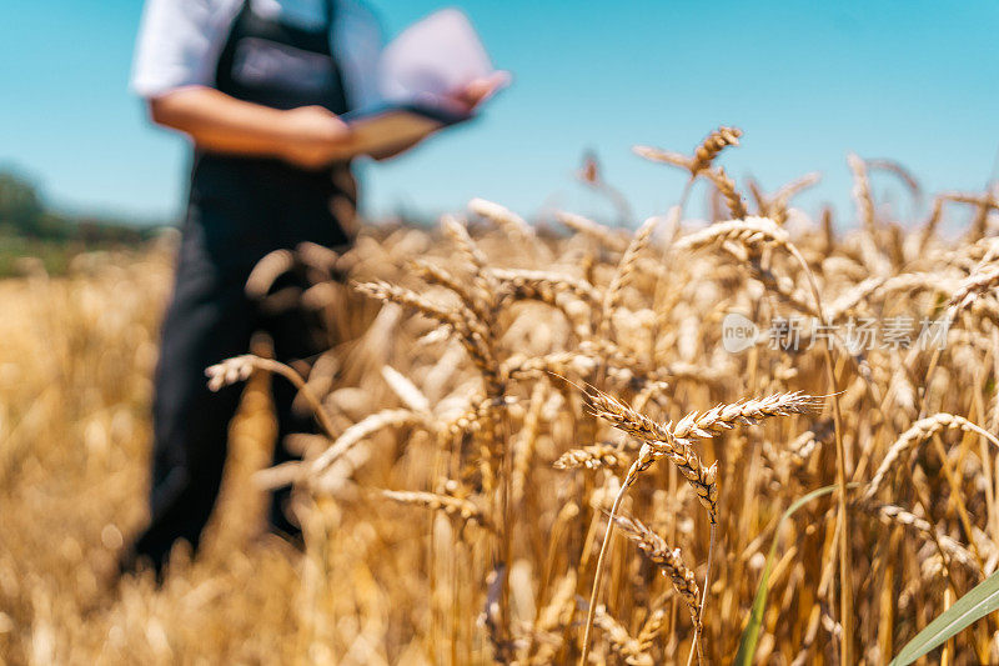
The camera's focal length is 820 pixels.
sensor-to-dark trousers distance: 2.0 m
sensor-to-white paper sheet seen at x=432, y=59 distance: 1.8 m
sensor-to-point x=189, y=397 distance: 2.0 m
